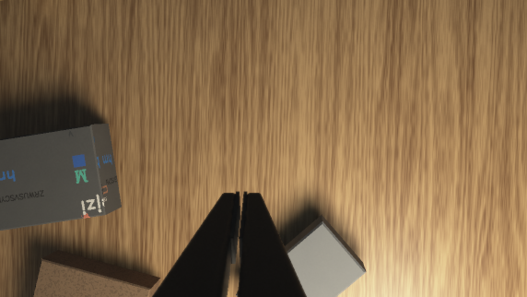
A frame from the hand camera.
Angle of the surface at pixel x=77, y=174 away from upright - 90°
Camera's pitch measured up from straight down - 6°
